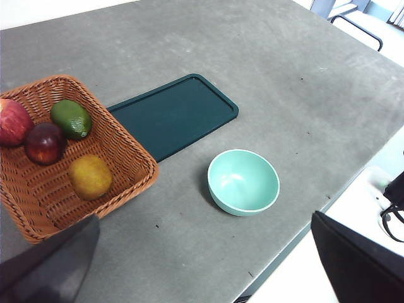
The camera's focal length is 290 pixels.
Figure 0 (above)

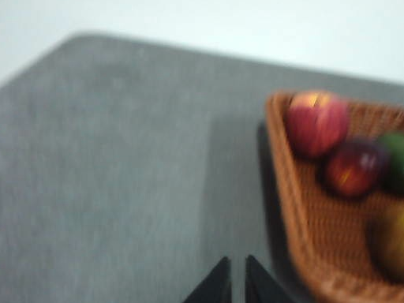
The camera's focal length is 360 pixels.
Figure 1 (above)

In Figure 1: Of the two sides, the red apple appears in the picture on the right.
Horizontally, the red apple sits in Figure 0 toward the left.
